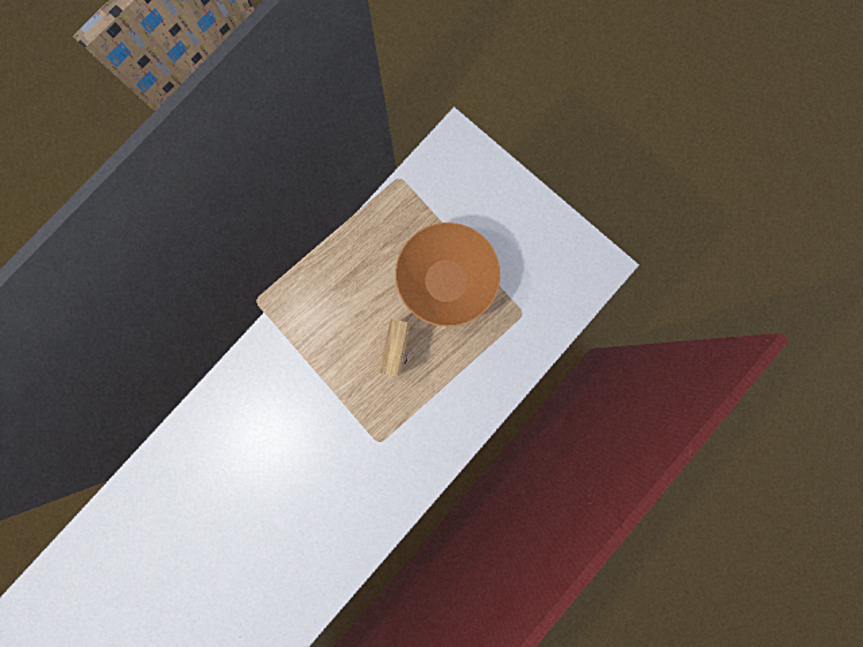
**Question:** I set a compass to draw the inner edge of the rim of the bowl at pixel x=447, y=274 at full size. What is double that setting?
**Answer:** 19.9 cm.

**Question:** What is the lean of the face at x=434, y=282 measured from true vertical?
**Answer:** 90°.

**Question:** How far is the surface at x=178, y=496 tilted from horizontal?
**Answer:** 0°.

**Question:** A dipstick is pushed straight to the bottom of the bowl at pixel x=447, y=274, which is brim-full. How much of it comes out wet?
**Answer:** 8.0 cm.

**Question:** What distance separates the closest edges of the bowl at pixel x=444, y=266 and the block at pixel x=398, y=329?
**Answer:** 2.0 cm.

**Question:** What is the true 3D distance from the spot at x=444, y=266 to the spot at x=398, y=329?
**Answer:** 19.1 cm.

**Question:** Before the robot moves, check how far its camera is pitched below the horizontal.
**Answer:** 85°.

